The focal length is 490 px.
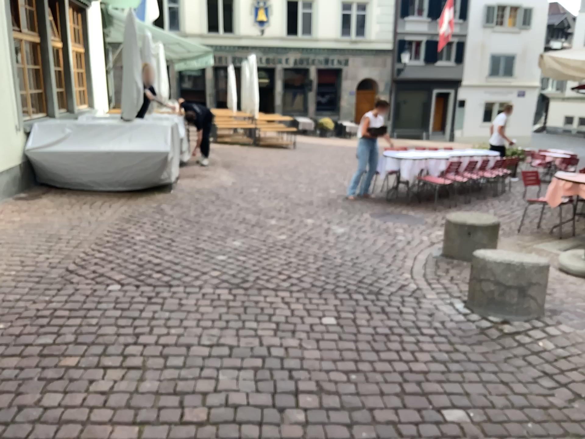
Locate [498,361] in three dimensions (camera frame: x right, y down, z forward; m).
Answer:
(1.17, 0.79, 2.73)

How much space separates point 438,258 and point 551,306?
4.42ft

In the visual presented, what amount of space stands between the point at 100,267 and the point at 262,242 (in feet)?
5.19

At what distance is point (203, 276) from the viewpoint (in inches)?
150

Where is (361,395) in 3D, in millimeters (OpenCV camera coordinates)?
(351, 840, 2344)

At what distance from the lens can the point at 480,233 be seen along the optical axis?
15.4ft

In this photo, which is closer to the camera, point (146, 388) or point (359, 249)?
point (146, 388)

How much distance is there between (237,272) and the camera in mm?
3977

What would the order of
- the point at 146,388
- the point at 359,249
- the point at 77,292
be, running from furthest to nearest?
the point at 359,249, the point at 77,292, the point at 146,388

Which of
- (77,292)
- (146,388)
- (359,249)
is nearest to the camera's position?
(146,388)

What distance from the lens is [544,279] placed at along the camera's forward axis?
126 inches

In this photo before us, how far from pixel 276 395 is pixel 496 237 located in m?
3.24

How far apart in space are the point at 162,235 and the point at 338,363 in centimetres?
277

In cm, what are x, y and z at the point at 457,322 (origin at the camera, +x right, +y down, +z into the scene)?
(112, 68, 323)

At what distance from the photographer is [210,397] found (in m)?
2.26

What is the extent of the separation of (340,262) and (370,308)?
1035mm

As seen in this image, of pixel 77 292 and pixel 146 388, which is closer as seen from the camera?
pixel 146 388

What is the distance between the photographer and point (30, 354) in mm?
2568

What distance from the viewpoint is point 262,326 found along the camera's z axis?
9.92 feet

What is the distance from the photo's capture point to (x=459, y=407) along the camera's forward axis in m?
2.28

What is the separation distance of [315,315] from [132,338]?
3.82 ft

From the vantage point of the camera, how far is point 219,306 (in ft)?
10.8
